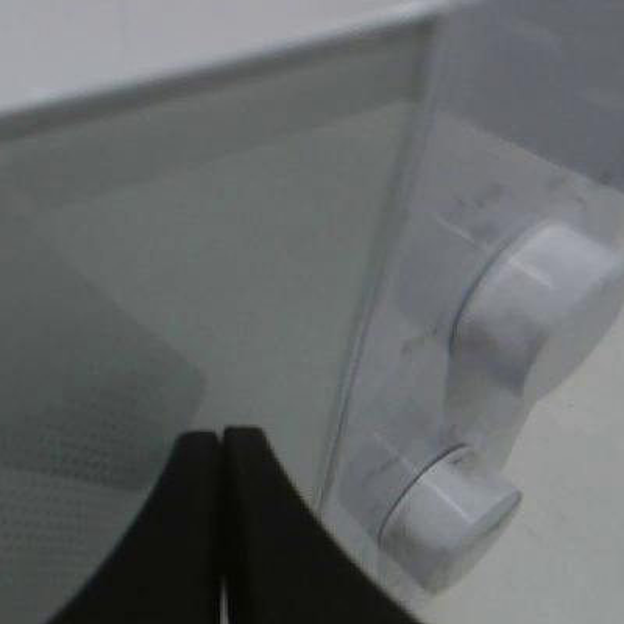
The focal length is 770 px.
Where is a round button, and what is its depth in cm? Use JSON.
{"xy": [459, 506], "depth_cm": 20.3}
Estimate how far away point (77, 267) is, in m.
0.10
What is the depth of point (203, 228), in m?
0.10
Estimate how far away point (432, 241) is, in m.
0.15
